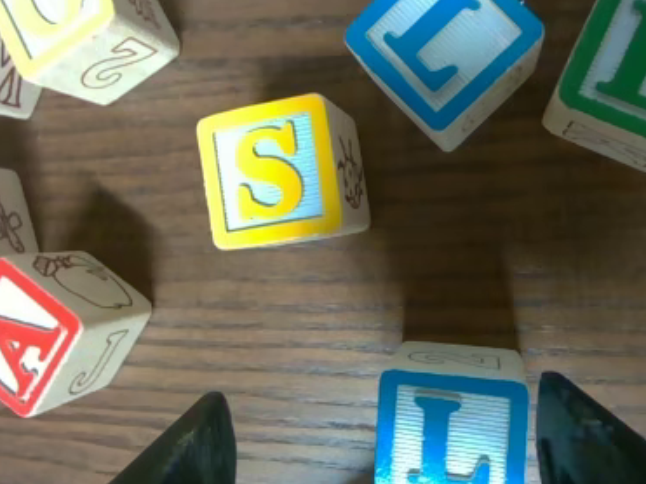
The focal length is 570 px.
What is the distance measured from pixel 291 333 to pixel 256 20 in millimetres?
86

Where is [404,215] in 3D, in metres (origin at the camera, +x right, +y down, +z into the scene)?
(0.021, -0.007, 0.144)

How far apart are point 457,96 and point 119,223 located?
10.5cm

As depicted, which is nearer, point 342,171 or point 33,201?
point 342,171

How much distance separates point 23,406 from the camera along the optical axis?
141mm

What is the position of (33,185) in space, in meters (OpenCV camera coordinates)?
(-0.086, -0.017, 0.175)

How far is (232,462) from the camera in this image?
10.0 centimetres

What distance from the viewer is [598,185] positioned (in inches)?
5.14

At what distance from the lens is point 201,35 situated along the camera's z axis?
0.159 m

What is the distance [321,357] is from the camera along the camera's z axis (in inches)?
5.95

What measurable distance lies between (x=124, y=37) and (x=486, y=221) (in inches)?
3.94

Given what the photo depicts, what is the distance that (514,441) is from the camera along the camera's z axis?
108mm

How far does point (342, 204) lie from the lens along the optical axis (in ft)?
0.392

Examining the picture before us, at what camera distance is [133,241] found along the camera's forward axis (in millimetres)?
166

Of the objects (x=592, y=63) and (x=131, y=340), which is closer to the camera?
(x=592, y=63)

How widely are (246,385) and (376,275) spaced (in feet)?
0.155

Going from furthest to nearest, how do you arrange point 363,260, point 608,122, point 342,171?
point 363,260
point 342,171
point 608,122

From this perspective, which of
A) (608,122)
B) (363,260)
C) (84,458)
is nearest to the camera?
(608,122)

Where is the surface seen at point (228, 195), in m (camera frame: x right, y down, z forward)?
(-0.020, -0.010, 0.125)

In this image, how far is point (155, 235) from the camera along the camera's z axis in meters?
0.164

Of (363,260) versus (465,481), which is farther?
(363,260)

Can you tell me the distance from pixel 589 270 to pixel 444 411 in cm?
5.2

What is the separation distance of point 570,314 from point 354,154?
0.065 meters
